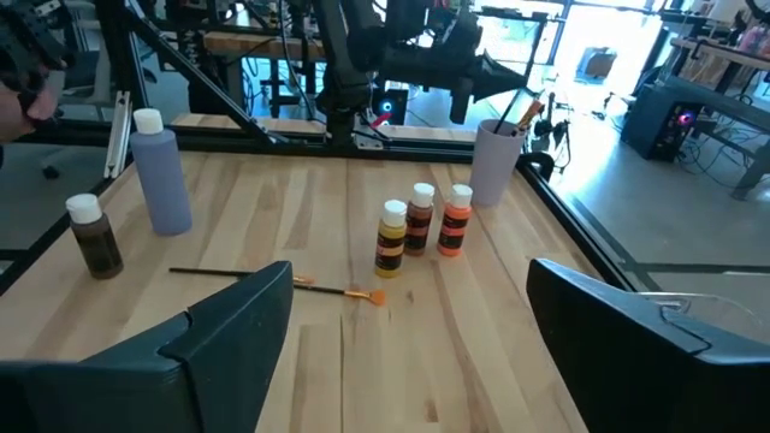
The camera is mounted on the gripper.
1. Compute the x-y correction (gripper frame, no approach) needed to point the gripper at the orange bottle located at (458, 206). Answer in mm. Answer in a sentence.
In the gripper frame, pointing the fingers straight at the orange bottle located at (458, 206) calls for a shift of 87mm to the right and 114mm down.
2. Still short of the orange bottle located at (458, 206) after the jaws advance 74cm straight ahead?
No
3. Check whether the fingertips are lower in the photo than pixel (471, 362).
No.
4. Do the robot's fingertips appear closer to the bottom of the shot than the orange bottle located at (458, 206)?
Yes.
